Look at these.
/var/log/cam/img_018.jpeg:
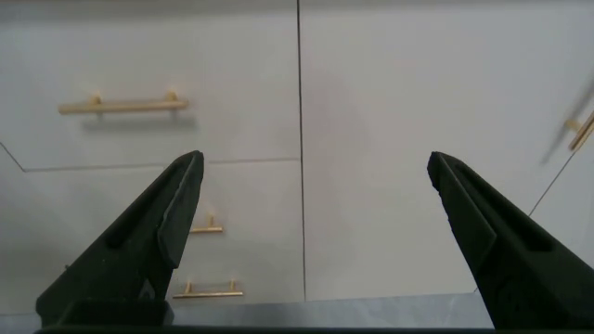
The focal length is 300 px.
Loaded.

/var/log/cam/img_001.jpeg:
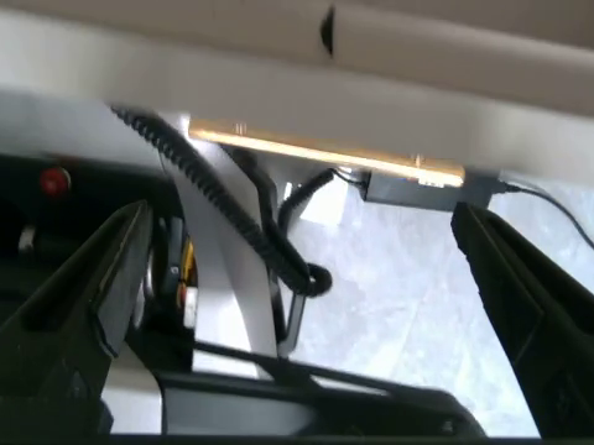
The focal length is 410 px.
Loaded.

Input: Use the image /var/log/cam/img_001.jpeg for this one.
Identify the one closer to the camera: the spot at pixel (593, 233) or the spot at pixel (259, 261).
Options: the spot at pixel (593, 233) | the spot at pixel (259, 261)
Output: the spot at pixel (259, 261)
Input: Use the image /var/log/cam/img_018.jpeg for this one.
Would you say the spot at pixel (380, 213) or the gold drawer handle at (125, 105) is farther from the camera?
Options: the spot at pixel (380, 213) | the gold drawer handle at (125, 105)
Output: the spot at pixel (380, 213)
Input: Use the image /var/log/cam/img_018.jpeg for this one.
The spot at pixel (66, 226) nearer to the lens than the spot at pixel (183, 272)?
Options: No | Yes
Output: Yes
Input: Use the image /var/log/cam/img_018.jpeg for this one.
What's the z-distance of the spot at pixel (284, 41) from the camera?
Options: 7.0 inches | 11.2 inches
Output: 11.2 inches
